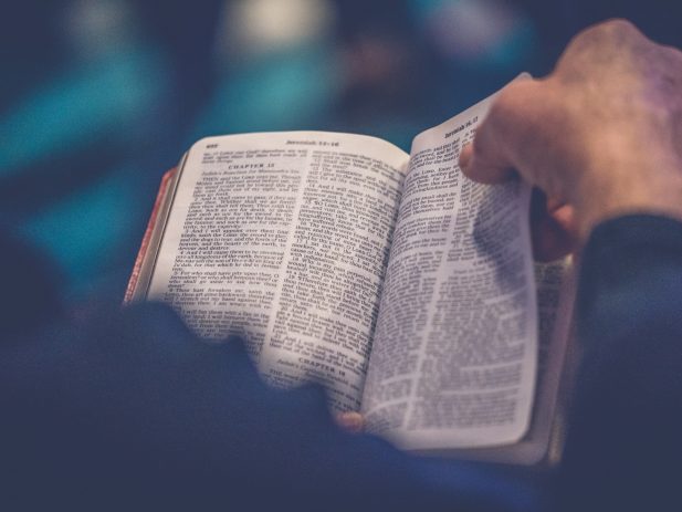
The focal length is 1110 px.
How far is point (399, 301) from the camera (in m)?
0.505
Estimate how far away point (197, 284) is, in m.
0.550
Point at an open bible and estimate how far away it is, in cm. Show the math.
Pixel: (371, 281)
Edge pixels: (163, 181), (560, 374)
Apparent span = √((560 − 163)² + (374 − 181)²) = 441 px
Physical span ≈ 20.8 cm
Depth = focal length × physical span / apparent span = 1110 × 20.8 / 441 = 52.4 cm
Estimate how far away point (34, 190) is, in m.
0.702
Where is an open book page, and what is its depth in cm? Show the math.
Pixel: (455, 305)
Edge pixels: (449, 445), (469, 110)
Apparent span = √((469 − 449)² + (445 − 110)²) = 336 px
Physical span ≈ 14.4 cm
Depth = focal length × physical span / apparent span = 1110 × 14.4 / 336 = 47.6 cm
